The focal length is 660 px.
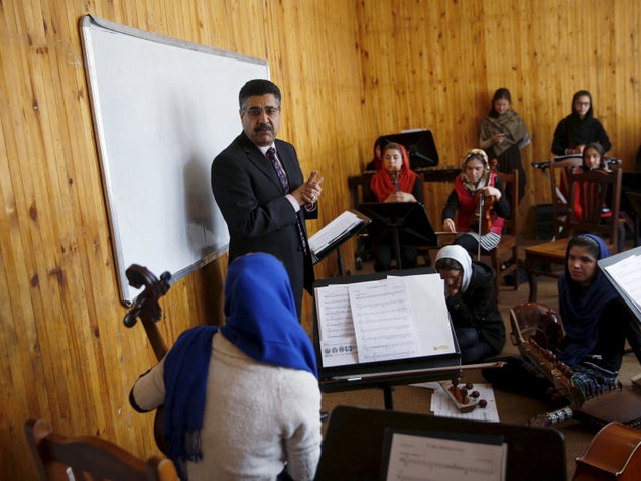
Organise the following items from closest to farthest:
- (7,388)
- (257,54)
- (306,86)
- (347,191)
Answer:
1. (7,388)
2. (257,54)
3. (306,86)
4. (347,191)

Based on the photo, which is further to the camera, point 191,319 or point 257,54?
point 257,54

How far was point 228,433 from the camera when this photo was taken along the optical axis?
150 centimetres

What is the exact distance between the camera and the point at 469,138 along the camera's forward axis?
23.6 ft

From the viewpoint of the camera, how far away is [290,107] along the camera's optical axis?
4.50m

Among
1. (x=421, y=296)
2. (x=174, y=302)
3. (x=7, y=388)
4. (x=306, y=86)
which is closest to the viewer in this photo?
(x=7, y=388)

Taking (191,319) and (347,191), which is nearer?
(191,319)

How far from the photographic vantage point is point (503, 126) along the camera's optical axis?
684 cm

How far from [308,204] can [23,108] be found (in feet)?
5.18

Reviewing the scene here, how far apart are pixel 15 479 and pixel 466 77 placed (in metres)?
6.30

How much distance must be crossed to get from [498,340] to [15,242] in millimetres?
2738

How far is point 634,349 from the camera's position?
3175 mm

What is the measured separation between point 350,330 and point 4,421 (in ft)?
3.35

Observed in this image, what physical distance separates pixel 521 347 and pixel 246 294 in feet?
7.30

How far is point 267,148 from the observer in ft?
10.1

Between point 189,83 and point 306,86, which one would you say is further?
point 306,86

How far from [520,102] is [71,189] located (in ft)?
19.4

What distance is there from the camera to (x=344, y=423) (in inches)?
52.0

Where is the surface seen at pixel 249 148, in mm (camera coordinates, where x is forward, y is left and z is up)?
(2976, 322, 415)

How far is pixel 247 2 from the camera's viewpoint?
3.78 meters

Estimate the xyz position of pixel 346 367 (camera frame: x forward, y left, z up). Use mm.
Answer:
(2050, -80, -397)

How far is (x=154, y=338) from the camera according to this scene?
1885 millimetres

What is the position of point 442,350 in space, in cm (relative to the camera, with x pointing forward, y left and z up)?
(205, -38, -34)
